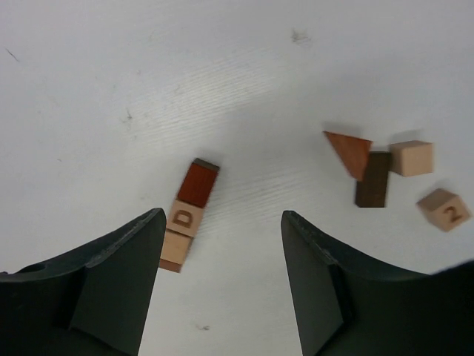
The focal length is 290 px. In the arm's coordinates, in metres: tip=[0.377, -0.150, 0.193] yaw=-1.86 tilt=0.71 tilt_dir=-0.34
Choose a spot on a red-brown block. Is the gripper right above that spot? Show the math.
Red-brown block: at (198, 185)
Going straight down, the gripper lands at: (223, 170)
Gap right in the image ≈ -0.024 m
Gap up in the image ≈ -0.008 m
Image right, in the arm's axes = (cos(yaw), sin(yaw)) = (cos(-1.86), sin(-1.86)) = (-0.285, -0.958)
Image up, in the arm's axes = (-sin(yaw), cos(yaw)) = (0.958, -0.285)
Move = gap right × image right + gap up × image up = -0.024 × (-0.285, -0.958) + (-0.008) × (0.958, -0.285) = (-0.001, 0.025) m
New position = tip + move = (0.377, -0.150) + (-0.001, 0.025) = (0.376, -0.125) m
Length of the move = √((-0.001)² + 0.025²) = 0.025 m
Lined up (within 0.02 m)? 0.025 ≥ 0.02, so no
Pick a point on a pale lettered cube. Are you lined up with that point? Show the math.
Pale lettered cube: at (186, 216)
Going straight down, the gripper lands at: (223, 170)
Gap right in the image ≈ -0.035 m
Gap up in the image ≈ -0.037 m
Image right, in the arm's axes = (cos(yaw), sin(yaw)) = (cos(-1.86), sin(-1.86)) = (-0.285, -0.958)
Image up, in the arm's axes = (-sin(yaw), cos(yaw)) = (0.958, -0.285)
Move = gap right × image right + gap up × image up = -0.035 × (-0.285, -0.958) + (-0.037) × (0.958, -0.285) = (-0.025, 0.044) m
New position = tip + move = (0.377, -0.150) + (-0.025, 0.044) = (0.352, -0.106) m
Length of the move = √((-0.025)² + 0.044²) = 0.051 m
Lined up (within 0.02 m)? 0.051 ≥ 0.02, so no
